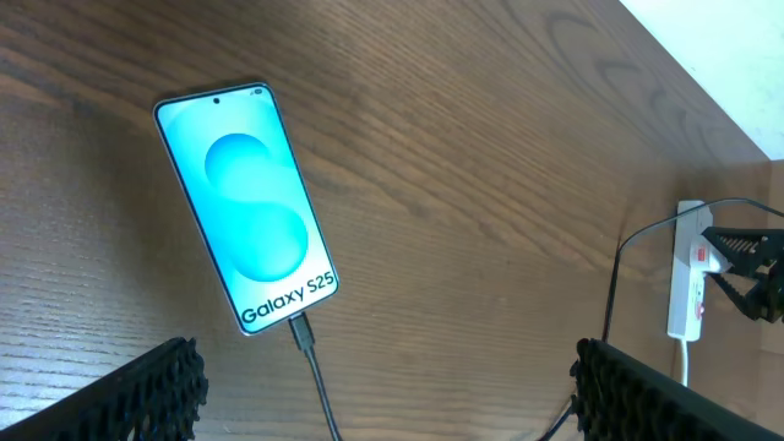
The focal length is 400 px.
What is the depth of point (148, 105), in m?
0.22
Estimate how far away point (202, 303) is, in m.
0.24
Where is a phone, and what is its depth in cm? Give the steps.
Position in the image: (222, 130)
Endpoints: (207, 92), (297, 310)
Span in pixels = sqrt((297 - 207)^2 + (310 - 92)^2) = 236 px
Actual span ≈ 14.5 cm
Depth = focal length * actual span / span in pixels = 400 * 14.5 / 236 = 24.6 cm
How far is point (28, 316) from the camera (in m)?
0.19
